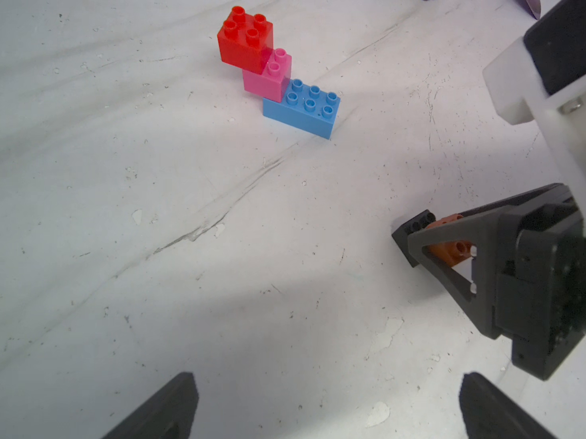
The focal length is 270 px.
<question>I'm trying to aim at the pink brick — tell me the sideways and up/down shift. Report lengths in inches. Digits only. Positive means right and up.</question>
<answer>[-1.9, 3.6]</answer>
